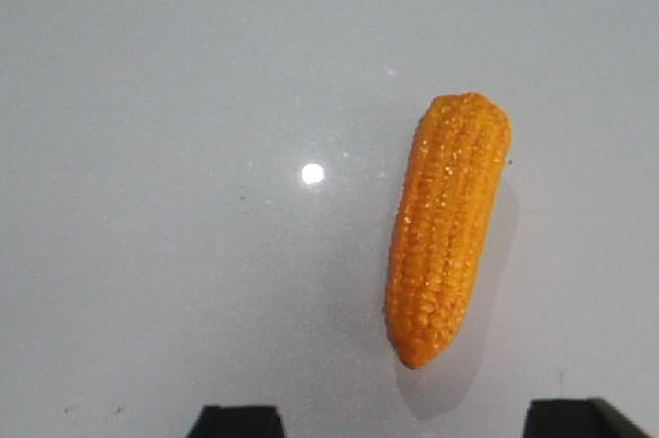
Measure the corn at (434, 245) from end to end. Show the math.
Real size ≈ 13.3 cm
Edges: (405, 362), (474, 93)
Size in pixels = sqrt((474 - 405)^2 + (362 - 93)^2) = 278 px
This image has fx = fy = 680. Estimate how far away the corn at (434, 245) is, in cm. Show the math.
Distance = focal length * real size / size in pixels = 680 * 13.3 / 278 = 32.5 cm
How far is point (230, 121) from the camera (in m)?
0.371
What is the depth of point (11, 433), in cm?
30.3
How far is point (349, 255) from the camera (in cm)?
33.7
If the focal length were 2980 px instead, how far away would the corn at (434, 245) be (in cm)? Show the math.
Distance = focal length * real size / size in pixels = 2980 * 13.3 / 278 = 142.6 cm
